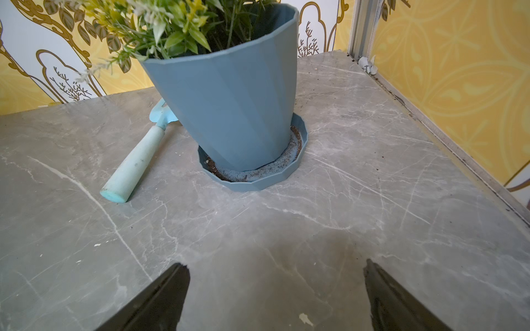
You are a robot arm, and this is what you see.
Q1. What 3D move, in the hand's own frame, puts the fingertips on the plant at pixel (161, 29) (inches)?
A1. 2.6 inches left, 4.2 inches up, 2.7 inches forward

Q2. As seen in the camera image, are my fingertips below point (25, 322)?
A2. no

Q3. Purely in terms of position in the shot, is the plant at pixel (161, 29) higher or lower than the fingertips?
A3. higher

